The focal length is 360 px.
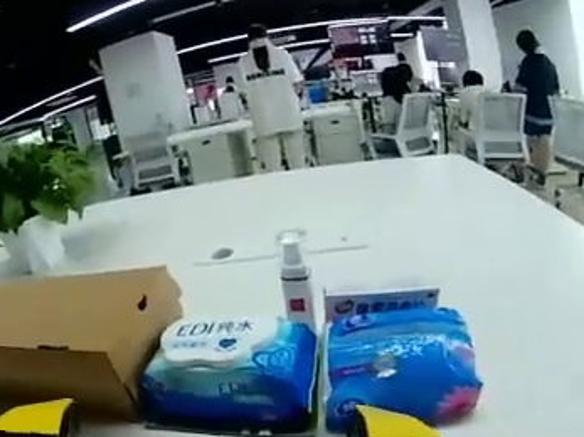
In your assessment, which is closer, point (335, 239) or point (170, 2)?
point (335, 239)

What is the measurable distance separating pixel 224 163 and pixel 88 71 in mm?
3638

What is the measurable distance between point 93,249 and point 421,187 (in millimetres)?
789

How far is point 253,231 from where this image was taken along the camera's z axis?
0.701m

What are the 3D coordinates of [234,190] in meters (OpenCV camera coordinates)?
(-0.165, -0.081, 1.030)

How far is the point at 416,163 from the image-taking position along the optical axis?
1.038 meters

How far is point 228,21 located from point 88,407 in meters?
6.300

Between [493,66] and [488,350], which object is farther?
[493,66]

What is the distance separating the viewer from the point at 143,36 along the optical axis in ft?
15.315

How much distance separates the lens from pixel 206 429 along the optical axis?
0.264 meters

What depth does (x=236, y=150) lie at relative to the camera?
3373 millimetres

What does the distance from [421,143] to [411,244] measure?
100.36 inches

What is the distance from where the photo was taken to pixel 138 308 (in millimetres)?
308

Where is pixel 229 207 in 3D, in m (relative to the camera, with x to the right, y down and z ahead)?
(-0.153, -0.027, 0.871)

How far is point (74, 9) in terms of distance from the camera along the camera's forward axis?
3.154 meters

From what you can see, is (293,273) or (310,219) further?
(310,219)

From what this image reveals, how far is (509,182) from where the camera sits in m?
0.770

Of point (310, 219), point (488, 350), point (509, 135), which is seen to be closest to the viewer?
point (488, 350)

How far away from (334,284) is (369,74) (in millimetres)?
3436

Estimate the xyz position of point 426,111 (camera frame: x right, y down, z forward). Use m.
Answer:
(1.176, -0.901, 2.796)

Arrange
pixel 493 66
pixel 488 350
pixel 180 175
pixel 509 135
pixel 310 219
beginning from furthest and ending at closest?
pixel 493 66 → pixel 180 175 → pixel 509 135 → pixel 310 219 → pixel 488 350

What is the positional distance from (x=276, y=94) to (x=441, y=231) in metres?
2.408

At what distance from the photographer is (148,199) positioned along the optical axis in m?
1.117
